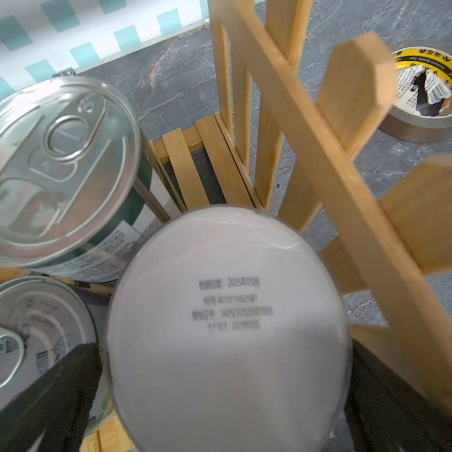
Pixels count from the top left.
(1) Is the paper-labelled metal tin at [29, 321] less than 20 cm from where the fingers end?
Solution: yes
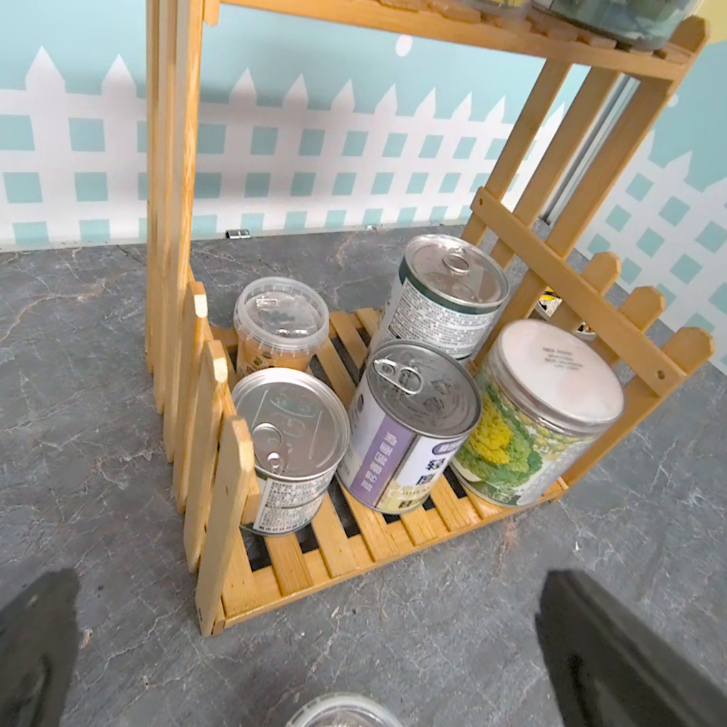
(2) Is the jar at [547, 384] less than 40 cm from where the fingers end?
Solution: yes
